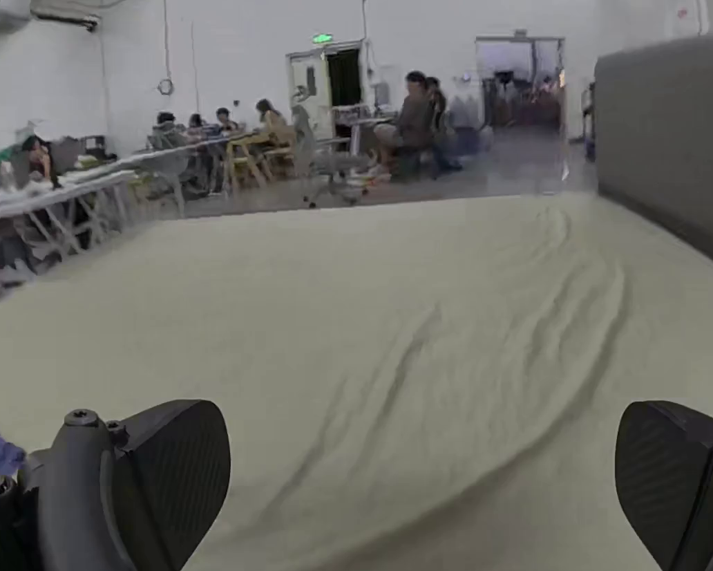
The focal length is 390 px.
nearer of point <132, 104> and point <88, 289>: point <88, 289>
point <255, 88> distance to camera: 670cm
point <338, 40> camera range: 617cm
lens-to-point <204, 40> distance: 635cm
